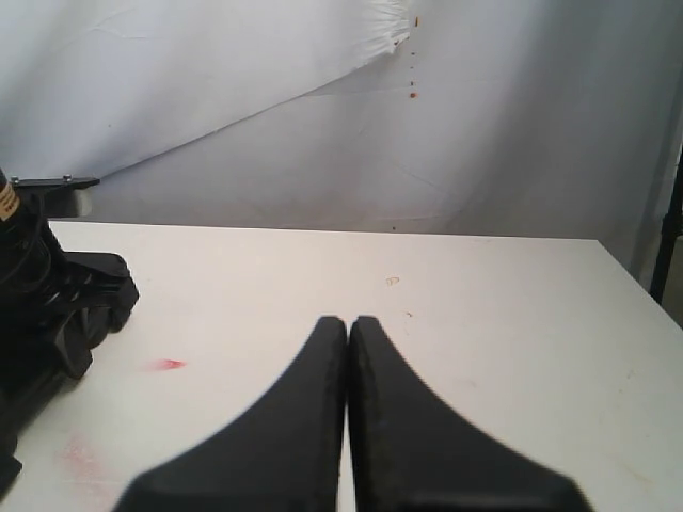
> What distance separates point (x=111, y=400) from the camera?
0.416 metres
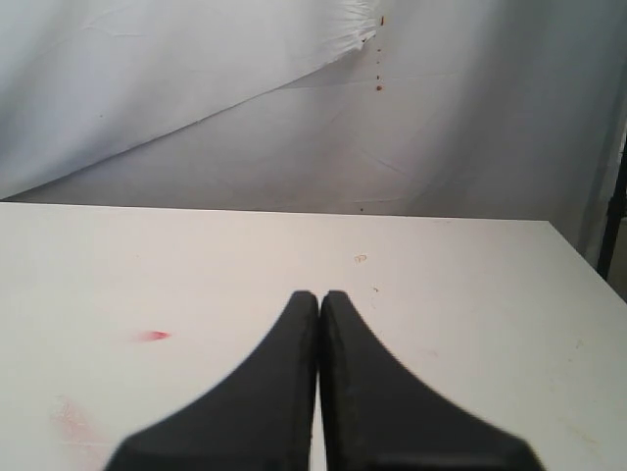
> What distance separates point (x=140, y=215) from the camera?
0.702 metres
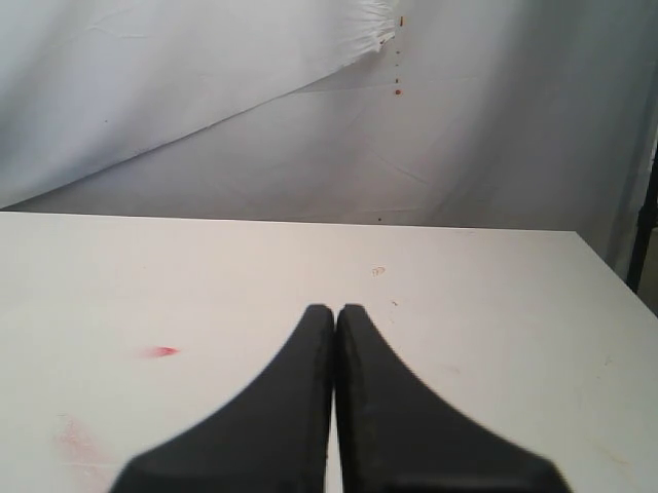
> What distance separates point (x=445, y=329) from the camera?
0.491 metres
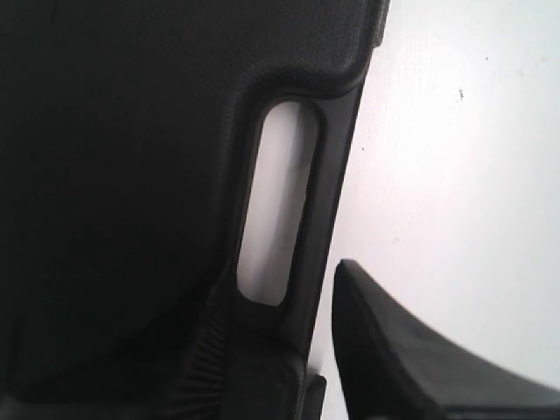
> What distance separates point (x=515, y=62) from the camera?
0.203 metres
